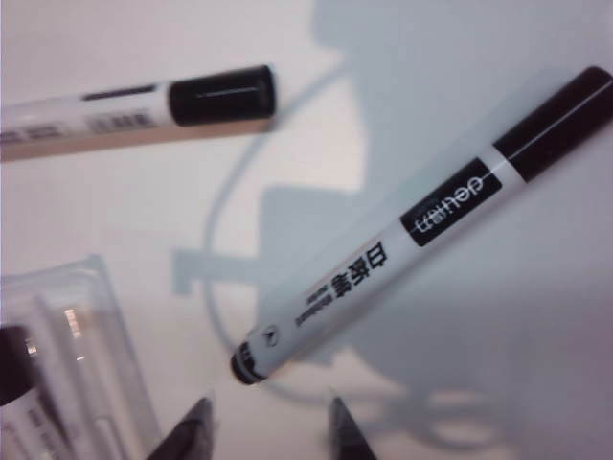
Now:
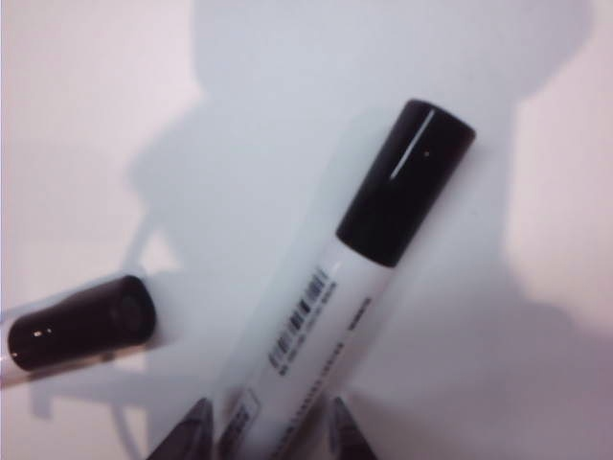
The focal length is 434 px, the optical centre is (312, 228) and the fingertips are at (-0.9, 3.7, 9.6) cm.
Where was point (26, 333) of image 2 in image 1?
[188, 93]
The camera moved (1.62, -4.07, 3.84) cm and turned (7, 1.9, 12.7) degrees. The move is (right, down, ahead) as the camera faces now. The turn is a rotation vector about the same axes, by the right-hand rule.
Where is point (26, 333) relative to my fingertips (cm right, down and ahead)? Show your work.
Same point in image 1: (188, 93)
Lens distortion: small
Corrected for the turn = (188, 93) rotated by (-7, -1.9, -12.7) degrees = (155, 179)
Parallax in y = 179 - 333 = -154 px
Pixels from centre = 179 - 228 = -49 px
Depth = (focal length * move down - pixels from centre * move ahead) / parallax = (434 * (-4.07) - (-49) * 3.84) / (-154) = (-1766.38 - (-188.16)) / (-154) = -1578.22 / (-154) = 10.2 cm
Right of the camera = (x - centre x) * depth / focal length = (26 - 312) * 10.2 / 434 = -6.7 cm
Down from the camera = (y - centre y) * depth / focal length = (333 - 228) * 10.2 / 434 = 2.5 cm
Offset = (right, down, depth) - fingertips = (-6.7, 2.5, 10.2) - (-0.9, 3.7, 9.6) = (-5.8, -1.2, 0.6) cm
Between the fingers? no
